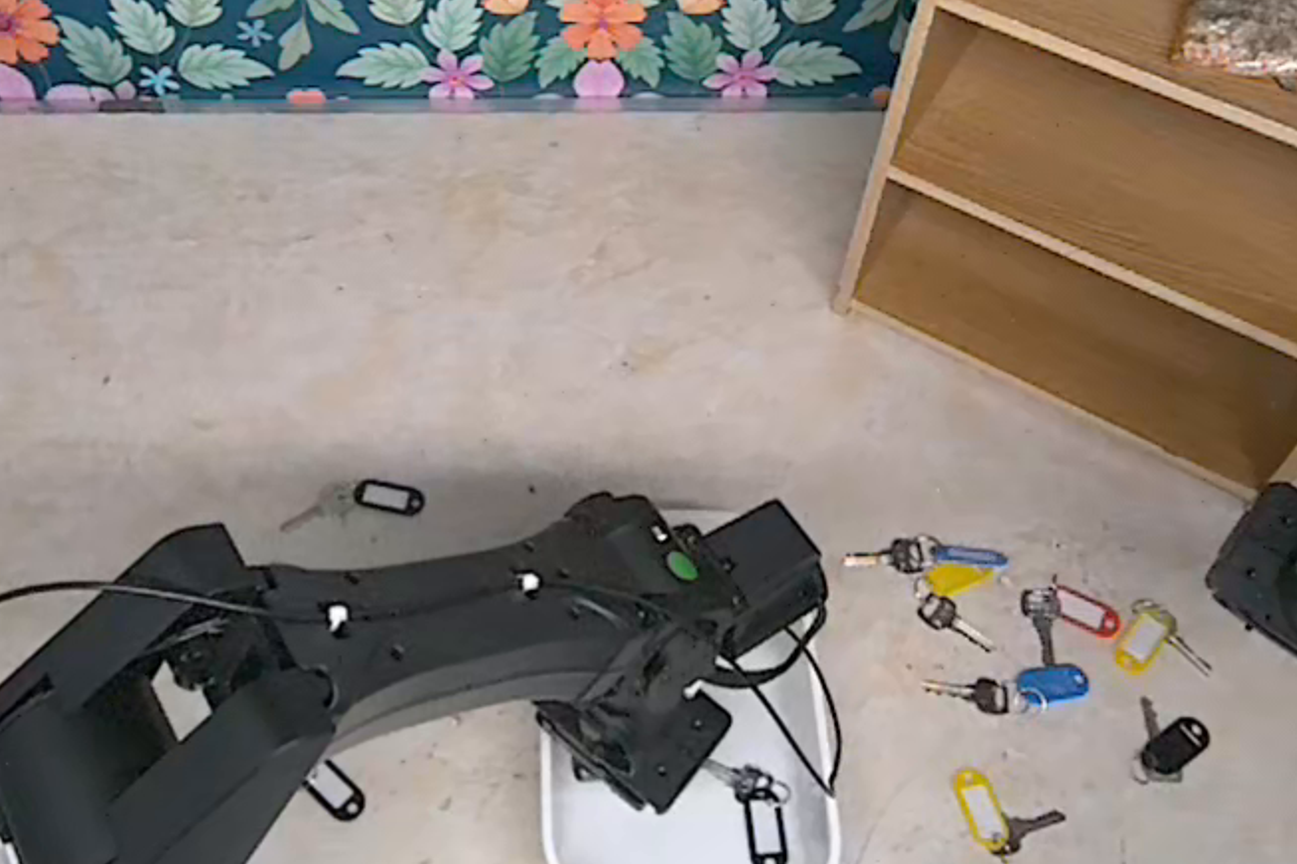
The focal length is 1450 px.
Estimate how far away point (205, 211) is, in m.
1.167
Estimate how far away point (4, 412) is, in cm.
104.7
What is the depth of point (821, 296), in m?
1.101
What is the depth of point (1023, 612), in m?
0.941
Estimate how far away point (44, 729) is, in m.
0.499
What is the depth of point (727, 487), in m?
1.005
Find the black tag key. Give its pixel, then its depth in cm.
(384, 497), 99.4 cm
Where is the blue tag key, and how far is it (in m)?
(1063, 682), 0.912 m
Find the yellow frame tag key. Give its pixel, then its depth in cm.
(1000, 831), 85.1 cm
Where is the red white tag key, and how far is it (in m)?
(1049, 604), 0.944 m
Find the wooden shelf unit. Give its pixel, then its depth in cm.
(1244, 20), 79.9 cm
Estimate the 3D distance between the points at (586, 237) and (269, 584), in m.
0.658
